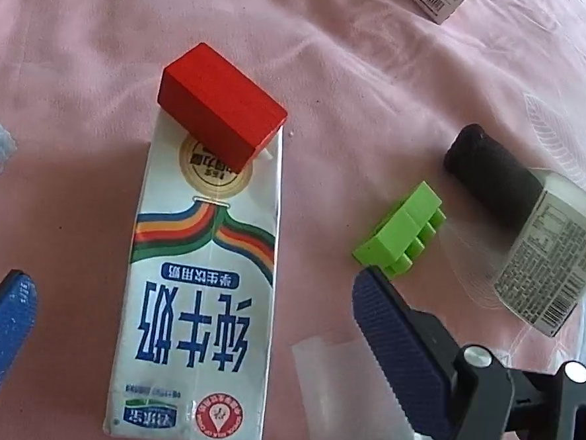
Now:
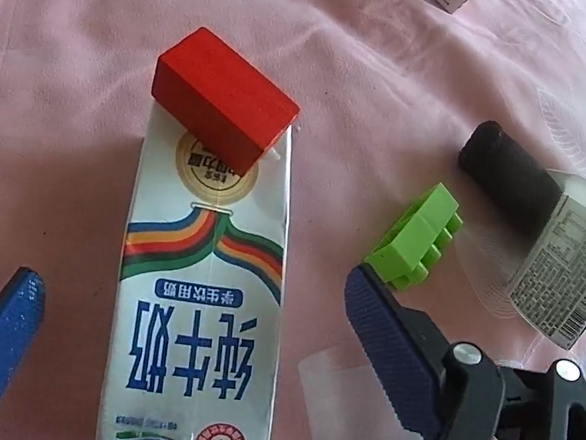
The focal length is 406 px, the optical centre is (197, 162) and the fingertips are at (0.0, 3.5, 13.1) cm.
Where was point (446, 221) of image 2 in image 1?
[429, 216]
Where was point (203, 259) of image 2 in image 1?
[203, 246]
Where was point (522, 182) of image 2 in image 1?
[505, 180]
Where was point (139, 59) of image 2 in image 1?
[145, 71]
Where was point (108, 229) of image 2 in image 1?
[117, 224]
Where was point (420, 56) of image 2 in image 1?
[408, 65]
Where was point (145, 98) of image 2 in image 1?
[151, 106]
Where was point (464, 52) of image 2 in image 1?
[452, 61]
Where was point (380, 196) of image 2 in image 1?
[368, 195]
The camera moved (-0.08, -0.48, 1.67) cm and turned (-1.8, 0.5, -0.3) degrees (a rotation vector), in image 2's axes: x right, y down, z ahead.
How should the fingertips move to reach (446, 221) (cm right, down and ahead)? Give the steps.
In image 1: (429, 216)
Lens distortion: too large to triangulate
Depth by eye ~ 14.2 cm
Right of the camera ~ 10.1 cm
Down from the camera ~ 2.4 cm
From the fingertips = (right, down, depth) - fingertips = (10.1, 2.4, 14.2) - (0.0, 3.5, 13.1) = (10.1, -1.1, 1.1) cm
Would the fingertips close on that exact spot? no
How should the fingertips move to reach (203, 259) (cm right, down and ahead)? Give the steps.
In image 1: (203, 246)
Lens distortion: small
With the camera's turn undone = (203, 246) rotated by (1.8, -0.5, 0.3) degrees = (199, 233)
Disparity in y = 233 - 259 = -26 px
Pixels from centre = 233 - 162 = 71 px
Depth = (focal length * move down - pixels from centre * move ahead) / disparity = (406 * (-0.48) - 71 * 1.67) / (-26) = (-194.88 - 118.57) / (-26) = -313.45 / (-26) = 12.1 cm
Right of the camera = (x - centre x) * depth / focal length = (203 - 197) * 12.1 / 406 = 0.2 cm
Down from the camera = (y - centre y) * depth / focal length = (259 - 162) * 12.1 / 406 = 2.9 cm
From the fingertips = (right, down, depth) - fingertips = (0.2, 2.9, 12.1) - (0.0, 3.5, 13.1) = (0.2, -0.6, -1.0) cm
Would the fingertips close on that exact spot? yes
